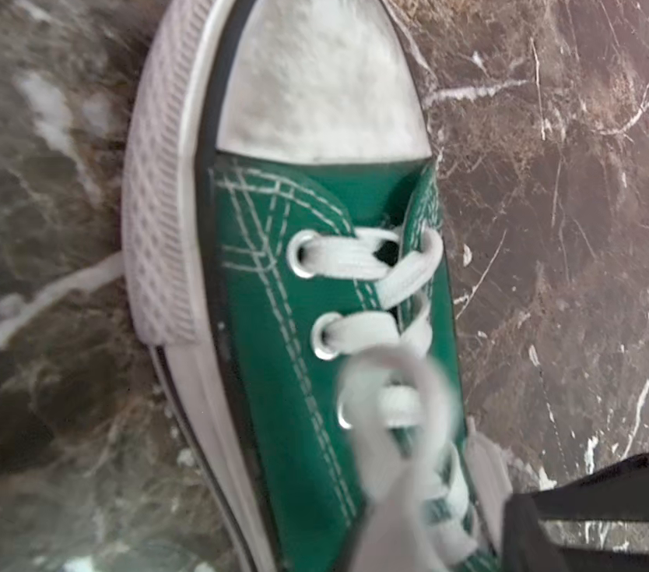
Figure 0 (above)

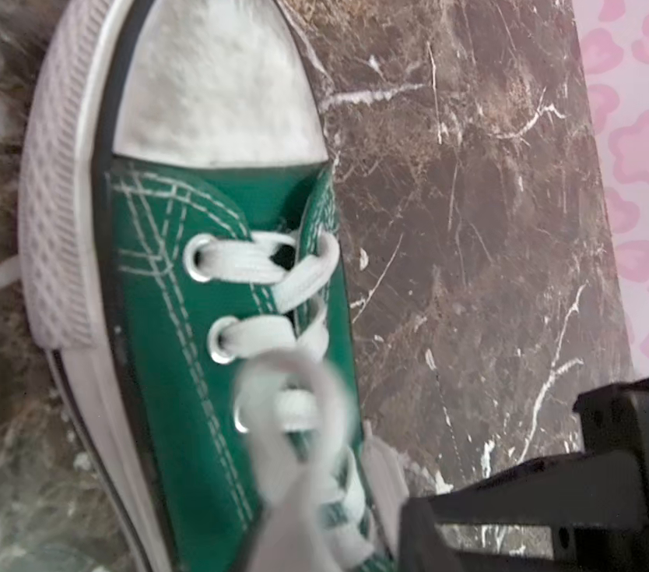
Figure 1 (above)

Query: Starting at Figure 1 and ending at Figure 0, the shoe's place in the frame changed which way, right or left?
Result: right
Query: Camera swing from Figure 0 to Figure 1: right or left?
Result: right
